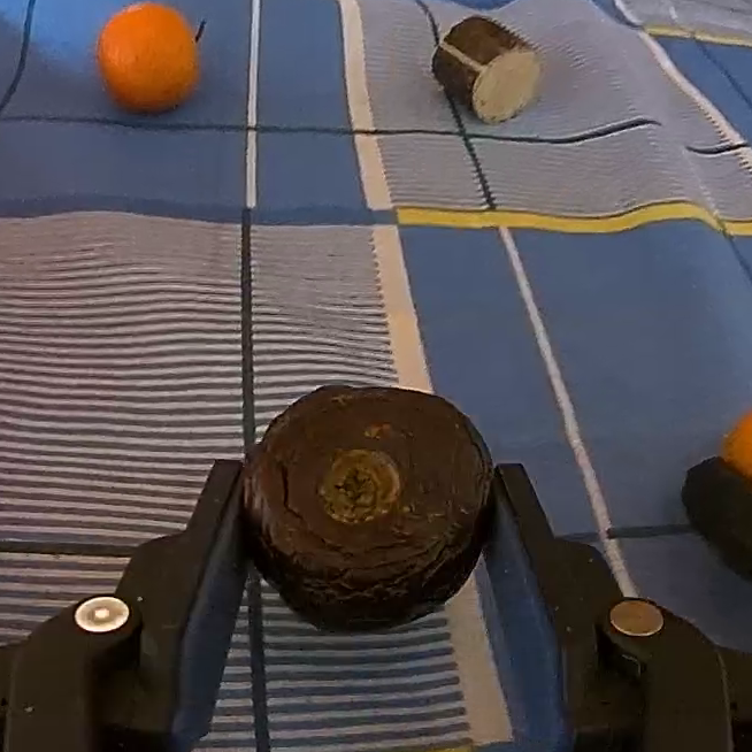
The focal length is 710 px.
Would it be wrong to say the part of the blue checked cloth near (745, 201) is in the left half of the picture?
Yes
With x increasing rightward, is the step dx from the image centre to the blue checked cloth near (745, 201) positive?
Yes
